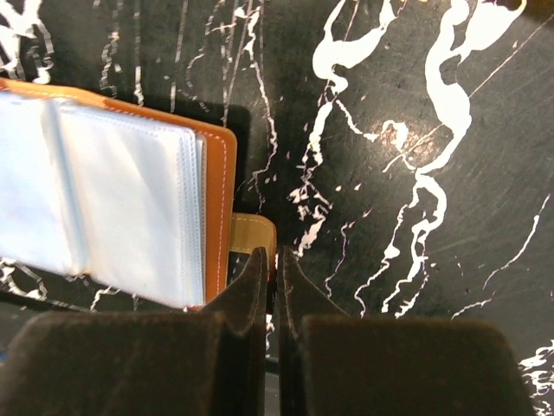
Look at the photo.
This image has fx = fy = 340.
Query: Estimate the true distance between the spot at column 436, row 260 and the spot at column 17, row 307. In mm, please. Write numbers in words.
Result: two hundred sixty-eight millimetres
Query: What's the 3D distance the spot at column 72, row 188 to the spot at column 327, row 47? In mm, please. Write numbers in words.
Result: one hundred twenty-five millimetres
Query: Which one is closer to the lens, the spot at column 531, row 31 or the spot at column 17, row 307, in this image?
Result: the spot at column 531, row 31
